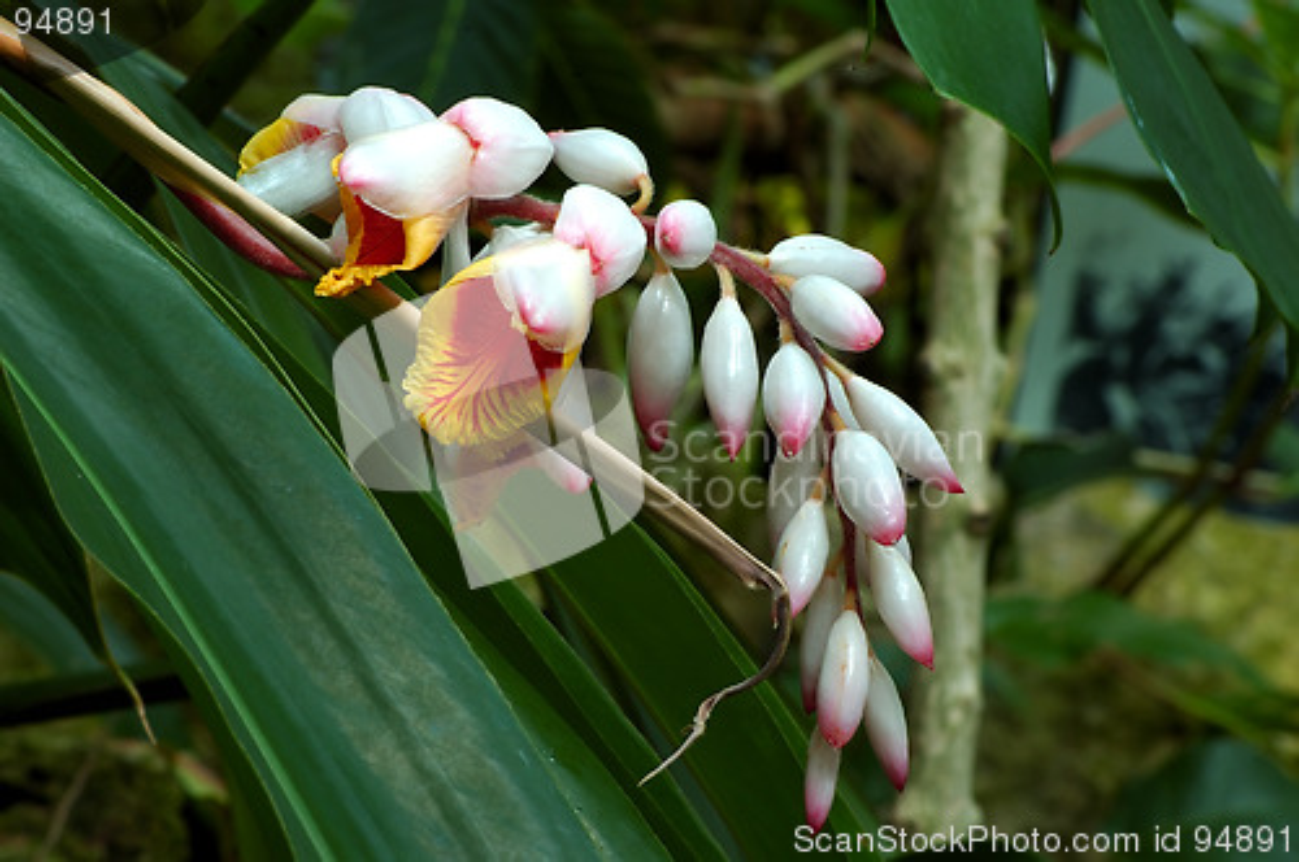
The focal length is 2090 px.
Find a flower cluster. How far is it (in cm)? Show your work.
Pixel: (546, 328)
Edges: (297, 99), (931, 634)
Size in pixels = √((931 - 297)² + (634 - 99)²) = 830 px
True size ≈ 14.9 cm
Depth = focal length × true size / size in pixels = 2090 × 14.9 / 830 = 37.5 cm
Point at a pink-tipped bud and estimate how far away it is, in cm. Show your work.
Pixel: (658, 354)
Edges: (653, 447), (666, 273)
Size in pixels = √((666 - 653)² + (447 - 273)²) = 174 px
True size ≈ 3.2 cm
Depth = focal length × true size / size in pixels = 2090 × 3.2 / 174 = 38.4 cm
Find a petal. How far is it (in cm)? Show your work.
Pixel: (476, 364)
Edges: (463, 271), (489, 440)
Size in pixels = √((489 - 463)² + (440 - 271)²) = 171 px
True size ≈ 2.9 cm
Depth = focal length × true size / size in pixels = 2090 × 2.9 / 171 = 35.4 cm
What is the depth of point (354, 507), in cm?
34.0
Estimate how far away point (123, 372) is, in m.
0.339
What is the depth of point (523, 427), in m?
0.370
